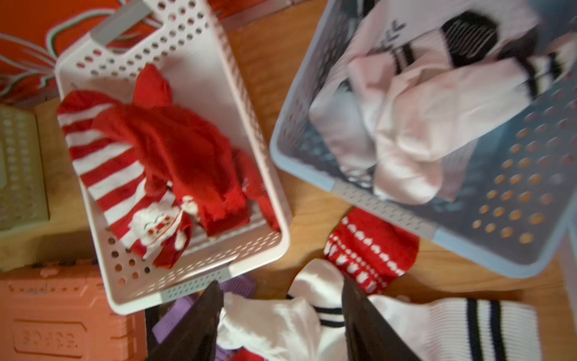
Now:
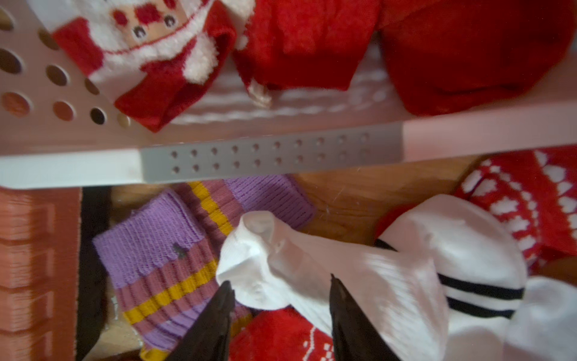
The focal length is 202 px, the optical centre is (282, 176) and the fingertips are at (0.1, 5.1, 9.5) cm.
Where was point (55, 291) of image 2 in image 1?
[138, 360]
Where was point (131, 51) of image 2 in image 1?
[156, 240]
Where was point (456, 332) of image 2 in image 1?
[327, 339]
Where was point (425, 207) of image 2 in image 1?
[304, 270]
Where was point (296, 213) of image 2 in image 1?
[246, 289]
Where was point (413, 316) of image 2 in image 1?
[294, 334]
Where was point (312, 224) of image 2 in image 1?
[258, 291]
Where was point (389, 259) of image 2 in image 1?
[284, 305]
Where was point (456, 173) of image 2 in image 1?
[322, 243]
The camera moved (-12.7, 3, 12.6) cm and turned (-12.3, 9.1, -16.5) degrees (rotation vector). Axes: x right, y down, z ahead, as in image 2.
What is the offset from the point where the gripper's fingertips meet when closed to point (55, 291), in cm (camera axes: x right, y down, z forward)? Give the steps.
In image 1: (138, 360)
Lens distortion: small, but non-square pixels can throw off triangulation
Depth ≈ 12.6 cm
Right of the camera ≈ -14.2 cm
Down from the camera ≈ 6.7 cm
From the fingertips = (right, down, depth) - fingertips = (-14.2, 6.7, 12.6) - (0.1, 5.1, 9.5) = (-14.3, 1.6, 3.1) cm
Is that point where the fingertips would close? no
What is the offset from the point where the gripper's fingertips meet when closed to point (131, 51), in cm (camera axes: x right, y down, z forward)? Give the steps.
In image 1: (156, 240)
Lens distortion: small, but non-square pixels can throw off triangulation
Depth ≈ 10.3 cm
Right of the camera ≈ -7.7 cm
Down from the camera ≈ -5.9 cm
From the fingertips = (right, down, depth) - fingertips = (-7.7, -5.9, 10.3) - (0.1, 5.1, 9.5) = (-7.8, -11.0, 0.8) cm
Is that point where the fingertips would close? no
